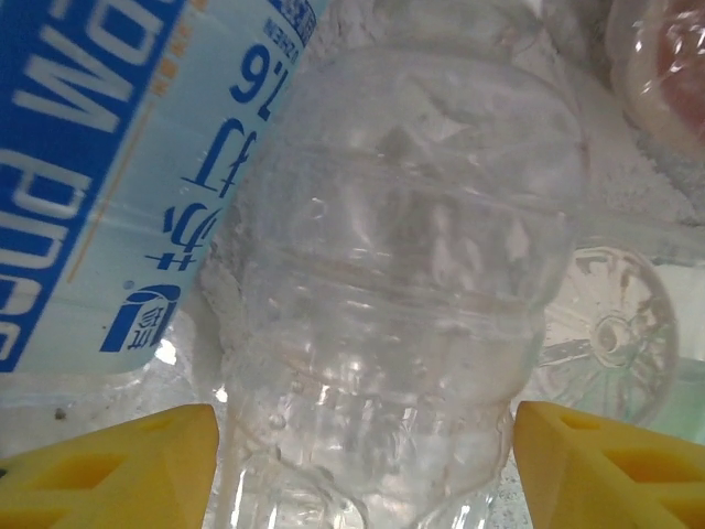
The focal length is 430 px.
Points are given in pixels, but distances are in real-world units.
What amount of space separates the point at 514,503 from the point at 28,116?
0.17 meters

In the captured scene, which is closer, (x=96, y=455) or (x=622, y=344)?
(x=96, y=455)

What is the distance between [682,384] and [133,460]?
171 millimetres

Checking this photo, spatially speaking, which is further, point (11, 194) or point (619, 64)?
point (619, 64)

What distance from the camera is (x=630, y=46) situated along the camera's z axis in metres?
0.11

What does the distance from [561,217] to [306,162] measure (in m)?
0.08

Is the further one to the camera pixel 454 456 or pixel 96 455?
pixel 454 456

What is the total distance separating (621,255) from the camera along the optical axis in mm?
137

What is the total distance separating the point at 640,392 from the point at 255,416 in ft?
0.43

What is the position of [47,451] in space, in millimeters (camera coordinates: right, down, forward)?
(-50, 30, 69)

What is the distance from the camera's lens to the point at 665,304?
0.469ft

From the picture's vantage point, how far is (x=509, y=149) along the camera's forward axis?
0.12m

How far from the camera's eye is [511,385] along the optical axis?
0.14 metres

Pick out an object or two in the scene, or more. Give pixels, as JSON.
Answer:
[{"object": "blue-labelled bottle", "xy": [110, 164]}, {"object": "clear bottle", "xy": [384, 277]}]

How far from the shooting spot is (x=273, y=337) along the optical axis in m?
0.13

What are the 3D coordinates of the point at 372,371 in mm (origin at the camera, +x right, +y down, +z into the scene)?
(5, 32, 130)

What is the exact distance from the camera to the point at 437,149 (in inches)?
4.80

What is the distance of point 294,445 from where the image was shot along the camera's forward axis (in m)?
0.13
